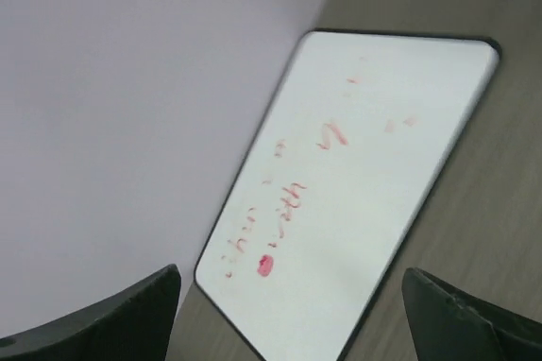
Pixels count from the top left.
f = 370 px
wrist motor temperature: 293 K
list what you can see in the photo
a whiteboard with scribbles, a grey-brown surface, a pale plain area, two dark gripper fingers
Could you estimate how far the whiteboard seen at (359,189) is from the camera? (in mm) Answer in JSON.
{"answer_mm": 399}
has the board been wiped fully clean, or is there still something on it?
still has marks on it
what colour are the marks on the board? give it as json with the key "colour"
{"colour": "red"}
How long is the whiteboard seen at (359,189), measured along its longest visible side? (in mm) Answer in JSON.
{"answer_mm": 398}
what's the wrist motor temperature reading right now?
293 K
